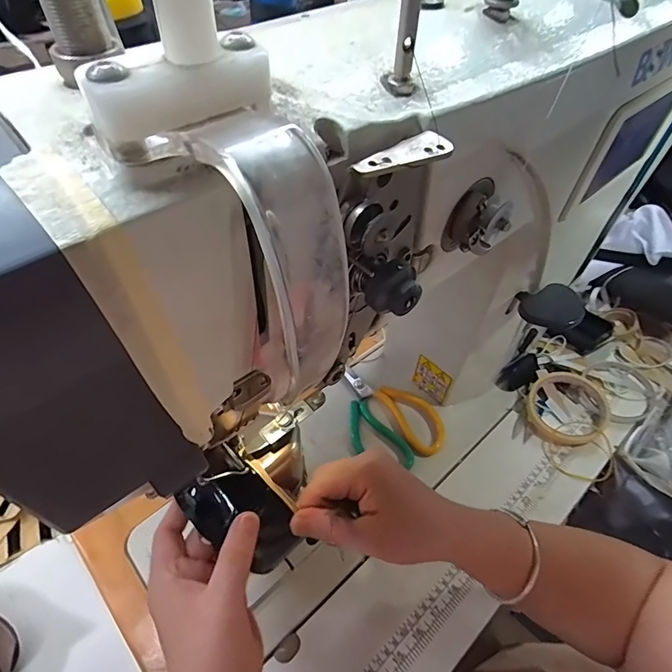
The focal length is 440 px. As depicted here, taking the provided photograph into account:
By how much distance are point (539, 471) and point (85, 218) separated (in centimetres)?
51.4

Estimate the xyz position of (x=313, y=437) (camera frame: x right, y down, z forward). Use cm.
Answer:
(-2.6, 11.9, 51.6)

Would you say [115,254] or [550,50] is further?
[550,50]

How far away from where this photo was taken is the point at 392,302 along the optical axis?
0.556 ft

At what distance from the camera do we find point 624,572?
0.336 meters

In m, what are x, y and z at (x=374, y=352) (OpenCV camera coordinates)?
(0.053, 0.022, 0.608)

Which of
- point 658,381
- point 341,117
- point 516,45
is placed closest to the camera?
point 341,117

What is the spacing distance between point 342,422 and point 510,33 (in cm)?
41.2

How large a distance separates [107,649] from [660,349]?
0.727 m

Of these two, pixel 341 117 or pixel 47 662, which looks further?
pixel 47 662

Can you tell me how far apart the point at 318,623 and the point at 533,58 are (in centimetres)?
45.3

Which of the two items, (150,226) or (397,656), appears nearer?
(150,226)

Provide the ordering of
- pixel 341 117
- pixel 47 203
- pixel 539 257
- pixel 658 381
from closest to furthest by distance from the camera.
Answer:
pixel 47 203, pixel 341 117, pixel 539 257, pixel 658 381

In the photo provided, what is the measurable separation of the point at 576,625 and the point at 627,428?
281mm

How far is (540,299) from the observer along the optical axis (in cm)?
39.2

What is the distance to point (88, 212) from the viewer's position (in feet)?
0.361

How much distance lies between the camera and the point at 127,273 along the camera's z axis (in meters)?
0.119

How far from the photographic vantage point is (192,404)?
0.168 m

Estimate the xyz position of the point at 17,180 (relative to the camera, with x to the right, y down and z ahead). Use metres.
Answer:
(-0.079, -0.039, 0.110)

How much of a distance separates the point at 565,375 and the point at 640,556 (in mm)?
236

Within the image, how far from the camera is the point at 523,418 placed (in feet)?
1.768

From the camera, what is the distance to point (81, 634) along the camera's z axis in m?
0.408

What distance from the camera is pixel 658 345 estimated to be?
1.962ft
